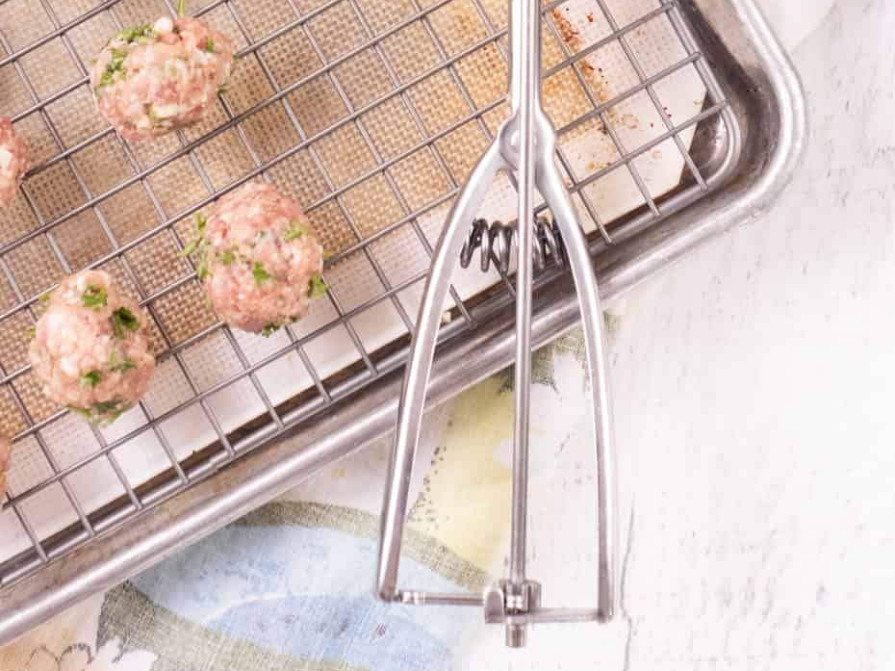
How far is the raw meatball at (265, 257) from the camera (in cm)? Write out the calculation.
Edges: (257, 180), (258, 334)
Real size ≈ 4.0 cm
Size in the image = √((258 − 257)² + (334 − 180)²) = 154 px
Focal length ≈ 3740 px
Distance = focal length × real size / size in the image = 3740 × 4.0 / 154 = 97.1 cm
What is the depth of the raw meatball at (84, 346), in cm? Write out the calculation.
Edges: (96, 269), (96, 422)
Real size ≈ 3.9 cm
Size in the image = 422 − 269 = 153 px
Distance = focal length × real size / size in the image = 3740 × 3.9 / 153 = 95.3 cm
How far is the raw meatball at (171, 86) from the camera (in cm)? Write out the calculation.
Edges: (91, 76), (231, 76)
Real size ≈ 3.6 cm
Size in the image = 231 − 91 = 140 px
Distance = focal length × real size / size in the image = 3740 × 3.6 / 140 = 96.2 cm
